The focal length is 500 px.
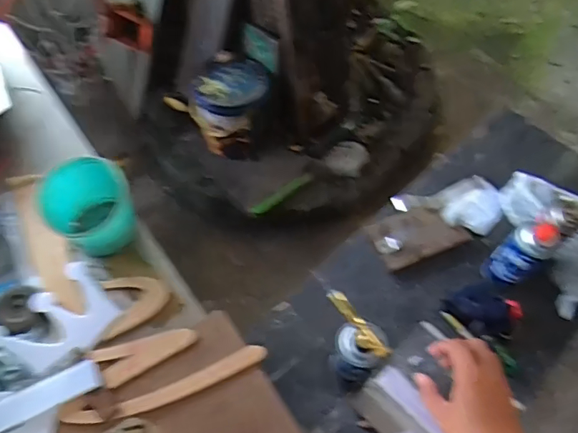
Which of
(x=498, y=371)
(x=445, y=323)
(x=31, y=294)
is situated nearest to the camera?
(x=498, y=371)

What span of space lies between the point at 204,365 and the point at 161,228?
0.944 m

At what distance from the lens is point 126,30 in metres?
1.582

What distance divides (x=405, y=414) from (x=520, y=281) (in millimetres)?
405

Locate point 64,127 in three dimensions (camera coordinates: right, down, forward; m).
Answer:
(-0.413, -0.164, 0.929)

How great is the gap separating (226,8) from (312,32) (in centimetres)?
26.4

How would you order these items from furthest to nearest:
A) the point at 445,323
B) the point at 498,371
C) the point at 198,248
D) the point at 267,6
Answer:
the point at 198,248
the point at 267,6
the point at 445,323
the point at 498,371

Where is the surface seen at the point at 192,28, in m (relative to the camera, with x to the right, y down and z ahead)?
(-0.306, -0.600, 1.605)

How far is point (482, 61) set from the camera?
6.494 feet

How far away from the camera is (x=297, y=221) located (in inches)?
61.97

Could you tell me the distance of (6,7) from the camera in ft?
4.791

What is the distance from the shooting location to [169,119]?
1752mm

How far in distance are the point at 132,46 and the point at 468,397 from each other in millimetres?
1495

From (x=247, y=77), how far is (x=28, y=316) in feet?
3.198

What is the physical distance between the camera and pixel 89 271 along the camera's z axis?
76.1 cm

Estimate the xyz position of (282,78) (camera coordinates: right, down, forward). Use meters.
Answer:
(-0.020, -0.409, 1.497)

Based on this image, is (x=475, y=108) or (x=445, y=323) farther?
(x=475, y=108)

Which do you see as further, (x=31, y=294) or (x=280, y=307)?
(x=280, y=307)

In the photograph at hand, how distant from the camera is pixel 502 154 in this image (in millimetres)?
1087

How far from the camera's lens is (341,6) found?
1.480 m

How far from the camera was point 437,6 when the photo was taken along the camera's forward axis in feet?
7.257

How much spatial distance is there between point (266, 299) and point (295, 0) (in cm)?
87.2

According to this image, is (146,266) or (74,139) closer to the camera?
(146,266)
